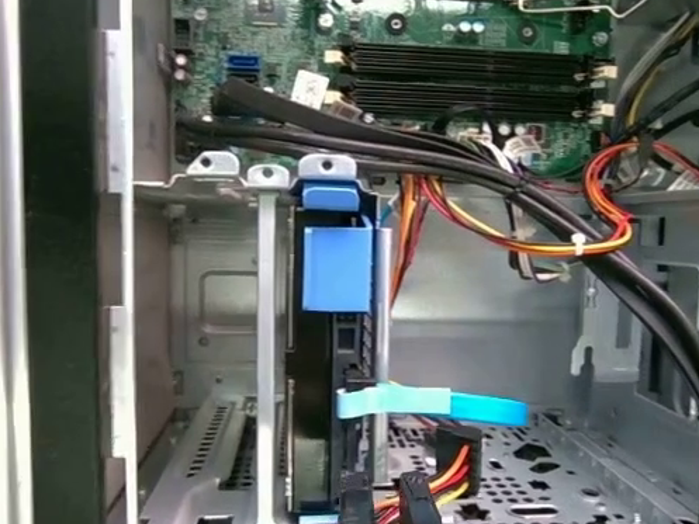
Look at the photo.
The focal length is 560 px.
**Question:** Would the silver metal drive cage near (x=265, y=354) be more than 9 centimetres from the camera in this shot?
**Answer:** yes

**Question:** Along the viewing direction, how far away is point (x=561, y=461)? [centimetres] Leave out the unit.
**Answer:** 28.4

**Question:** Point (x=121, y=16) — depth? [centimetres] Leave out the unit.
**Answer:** 15.4

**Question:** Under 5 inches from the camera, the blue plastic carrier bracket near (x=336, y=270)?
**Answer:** no

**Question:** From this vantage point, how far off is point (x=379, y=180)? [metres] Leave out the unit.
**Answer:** 0.322

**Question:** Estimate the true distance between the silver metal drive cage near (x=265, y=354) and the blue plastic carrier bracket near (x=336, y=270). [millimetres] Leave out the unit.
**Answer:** 35

